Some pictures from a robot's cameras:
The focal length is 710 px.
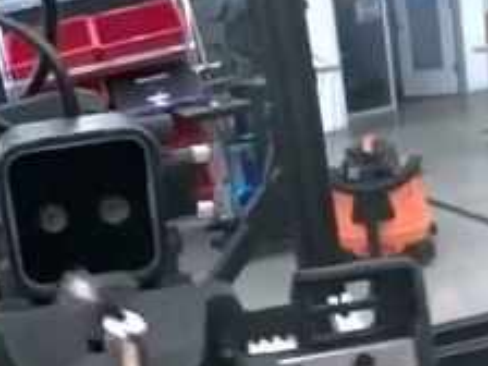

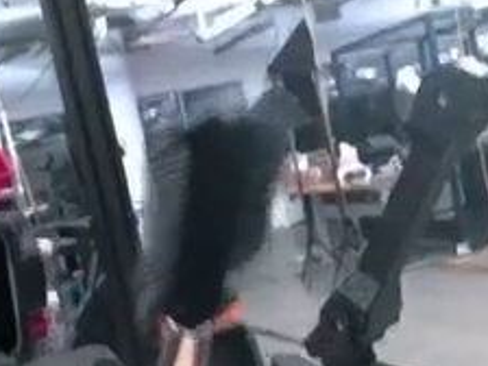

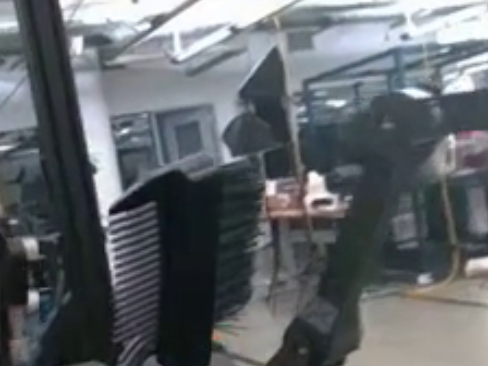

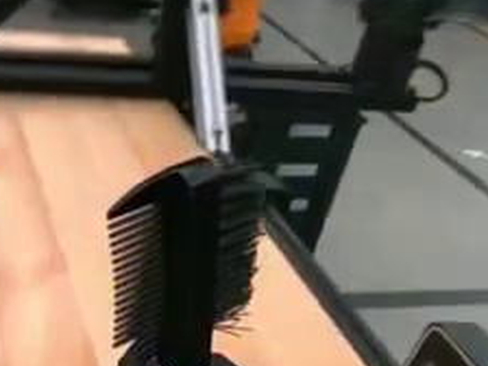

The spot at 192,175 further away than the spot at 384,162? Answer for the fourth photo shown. Nope
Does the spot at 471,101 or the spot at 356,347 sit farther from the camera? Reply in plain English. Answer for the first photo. I think the spot at 471,101.
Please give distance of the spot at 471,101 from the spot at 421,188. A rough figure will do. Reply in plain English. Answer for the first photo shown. Approximately 1.9 m.
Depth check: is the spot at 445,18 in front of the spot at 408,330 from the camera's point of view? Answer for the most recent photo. Yep
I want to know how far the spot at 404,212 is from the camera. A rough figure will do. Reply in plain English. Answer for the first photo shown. 3.8 m.
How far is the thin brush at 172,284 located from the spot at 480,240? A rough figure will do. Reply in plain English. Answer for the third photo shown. ~6.3 m
